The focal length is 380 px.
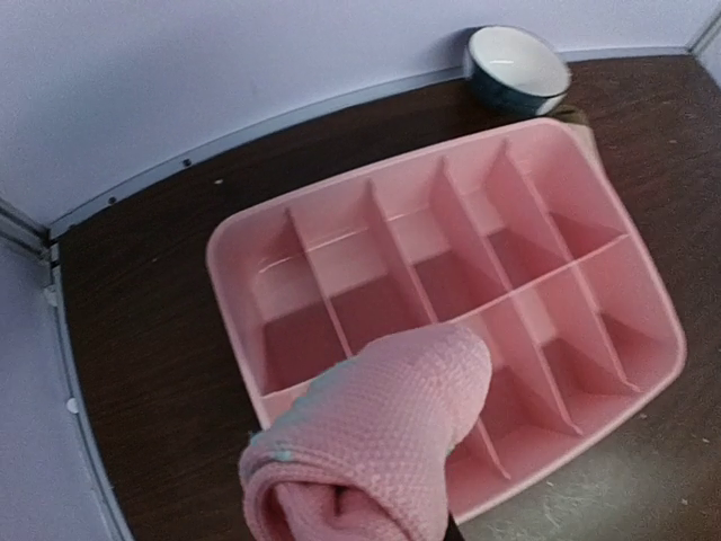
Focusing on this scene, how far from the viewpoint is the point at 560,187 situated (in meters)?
0.301

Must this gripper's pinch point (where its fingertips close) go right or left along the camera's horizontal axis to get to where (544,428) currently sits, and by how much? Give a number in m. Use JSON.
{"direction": "right", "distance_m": 0.133}

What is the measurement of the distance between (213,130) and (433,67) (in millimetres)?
262

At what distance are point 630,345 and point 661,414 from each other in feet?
0.370

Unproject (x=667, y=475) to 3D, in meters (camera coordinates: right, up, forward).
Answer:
(0.310, -0.201, 0.276)

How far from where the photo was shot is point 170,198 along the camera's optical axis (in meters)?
0.334

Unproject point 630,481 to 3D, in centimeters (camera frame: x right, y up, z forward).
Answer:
(25.4, -19.5, 27.5)

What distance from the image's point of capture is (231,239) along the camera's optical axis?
25.0cm

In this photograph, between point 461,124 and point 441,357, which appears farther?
point 461,124

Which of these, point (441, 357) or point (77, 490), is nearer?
point (441, 357)

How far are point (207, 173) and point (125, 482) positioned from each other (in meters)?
0.306

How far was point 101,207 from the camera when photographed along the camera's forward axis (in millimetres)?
346

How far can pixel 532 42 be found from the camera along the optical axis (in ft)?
1.134

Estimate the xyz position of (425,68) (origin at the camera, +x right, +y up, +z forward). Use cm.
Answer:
(6.5, 25.2, 39.5)

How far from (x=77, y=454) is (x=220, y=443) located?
183 millimetres

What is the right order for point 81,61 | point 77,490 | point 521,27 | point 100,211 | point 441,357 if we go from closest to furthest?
point 441,357, point 81,61, point 77,490, point 100,211, point 521,27

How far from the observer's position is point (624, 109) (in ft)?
1.314

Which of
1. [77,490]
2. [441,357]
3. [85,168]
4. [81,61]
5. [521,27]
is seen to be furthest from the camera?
[521,27]

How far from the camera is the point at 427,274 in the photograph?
319mm

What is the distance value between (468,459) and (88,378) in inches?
13.56

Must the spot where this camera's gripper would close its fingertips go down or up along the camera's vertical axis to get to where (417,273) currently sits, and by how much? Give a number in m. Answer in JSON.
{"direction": "up", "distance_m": 0.060}

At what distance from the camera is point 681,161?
0.384 meters

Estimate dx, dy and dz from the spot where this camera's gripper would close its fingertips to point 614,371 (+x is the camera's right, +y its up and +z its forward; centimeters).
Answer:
(18.3, -1.4, 14.7)

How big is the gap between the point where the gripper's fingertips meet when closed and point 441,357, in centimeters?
3.8

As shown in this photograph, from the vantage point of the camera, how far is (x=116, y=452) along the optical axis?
26.7 cm

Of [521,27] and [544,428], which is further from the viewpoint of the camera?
[521,27]

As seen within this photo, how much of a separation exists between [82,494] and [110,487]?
0.168 ft
